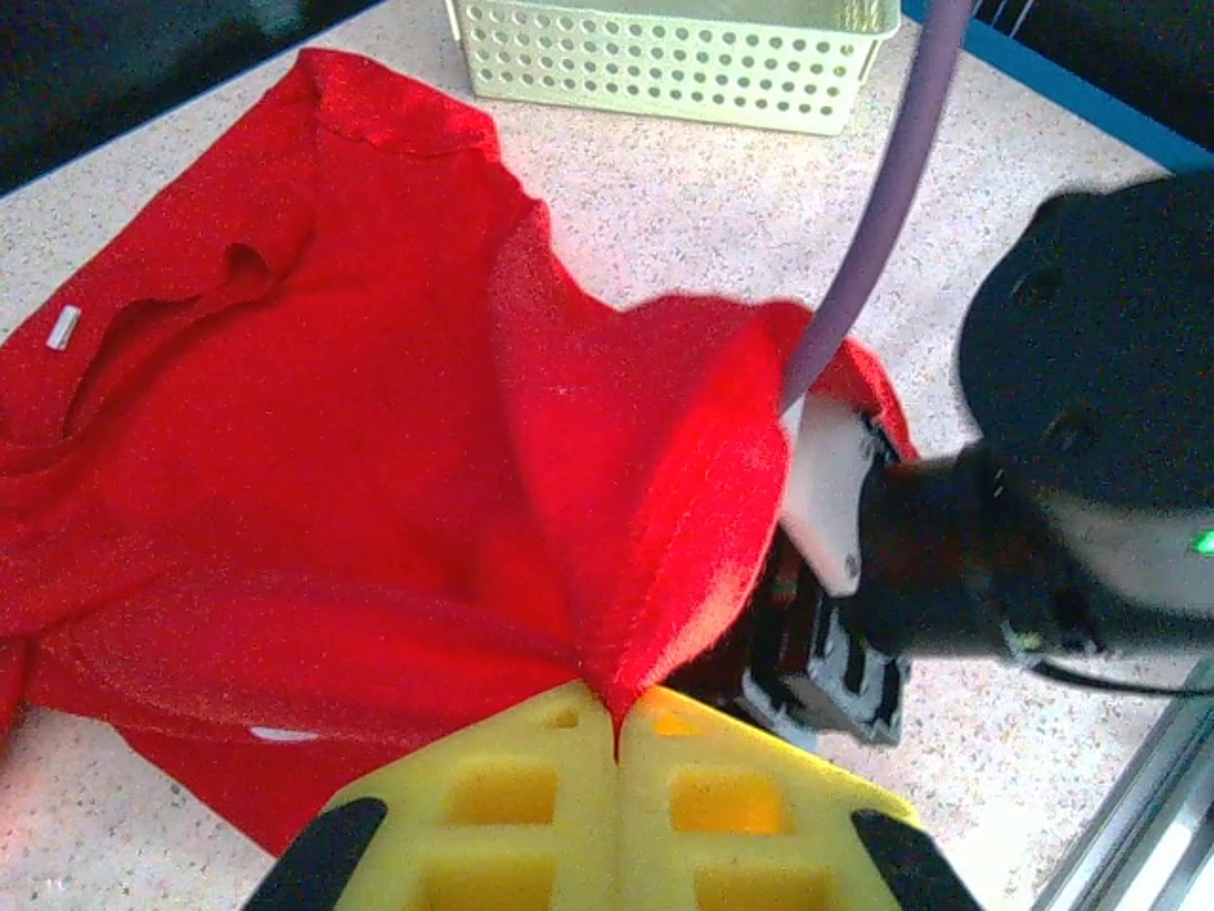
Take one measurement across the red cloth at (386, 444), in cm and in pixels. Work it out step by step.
True span ≈ 36.3 cm
Opposite edges: (204, 800), (519, 187)
Apparent span = √((519 − 204)² + (800 − 187)²) = 689 px
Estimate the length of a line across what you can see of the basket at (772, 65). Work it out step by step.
True span ≈ 26.7 cm
Opposite edges: (469, 67), (869, 67)
Apparent span = 869 − 469 = 400 px
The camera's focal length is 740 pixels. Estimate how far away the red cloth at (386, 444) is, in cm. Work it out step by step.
Depth = focal length × true span / apparent span = 740 × 36.3 / 689 = 39.0 cm
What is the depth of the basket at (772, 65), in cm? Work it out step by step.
Depth = focal length × true span / apparent span = 740 × 26.7 / 400 = 49.4 cm
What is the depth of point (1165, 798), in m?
0.338
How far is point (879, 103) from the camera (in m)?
0.541
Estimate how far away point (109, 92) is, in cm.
51.2
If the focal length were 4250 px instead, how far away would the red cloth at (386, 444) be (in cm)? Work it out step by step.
Depth = focal length × true span / apparent span = 4250 × 36.3 / 689 = 223.9 cm
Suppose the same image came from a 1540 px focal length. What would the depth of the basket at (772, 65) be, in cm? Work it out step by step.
Depth = focal length × true span / apparent span = 1540 × 26.7 / 400 = 102.8 cm
